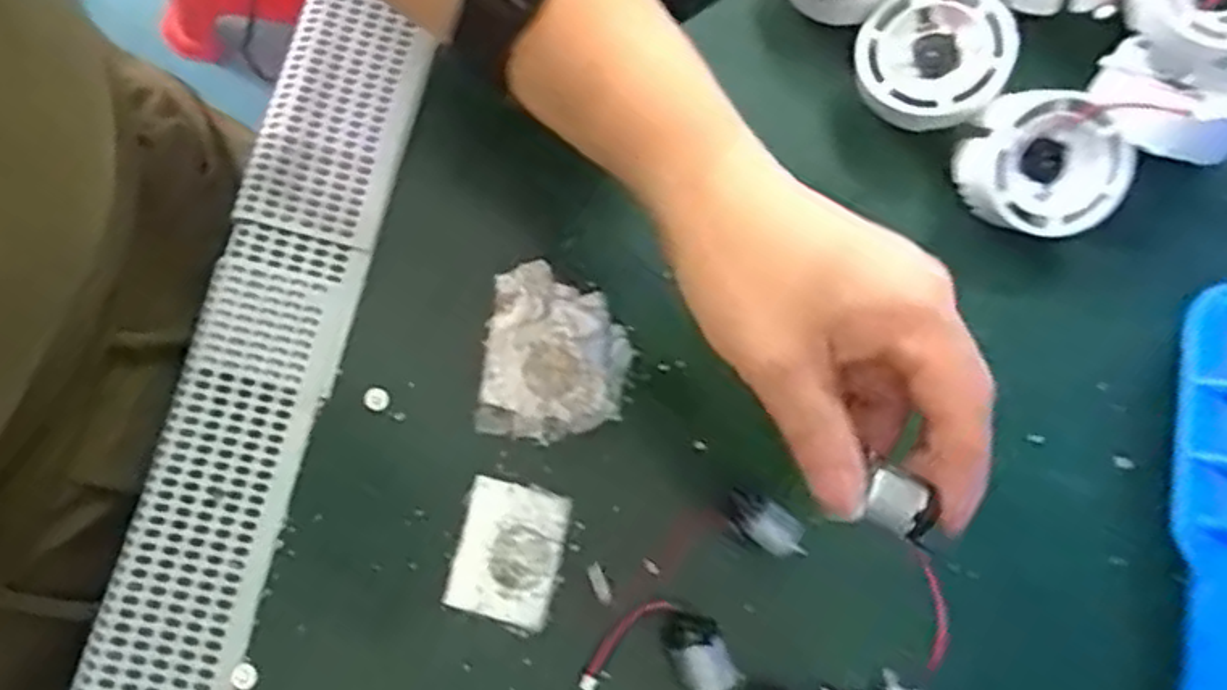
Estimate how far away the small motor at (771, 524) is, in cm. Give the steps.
Endpoints: (728, 503), (805, 550)
Actual span ≈ 3.2 cm
Apparent span = √((805 − 728)² + (550 − 503)²) = 90 px
Focal length ≈ 910 px
Distance from the camera = focal length × actual span / apparent span = 910 × 3.2 / 90 = 32.4 cm
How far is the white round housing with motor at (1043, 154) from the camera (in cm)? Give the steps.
Endpoints: (949, 164), (1136, 163)
Actual span ≈ 7.3 cm
Apparent span = √((1136 − 949)² + (164 − 163)²) = 187 px
Distance from the camera = focal length × actual span / apparent span = 910 × 7.3 / 187 = 35.5 cm
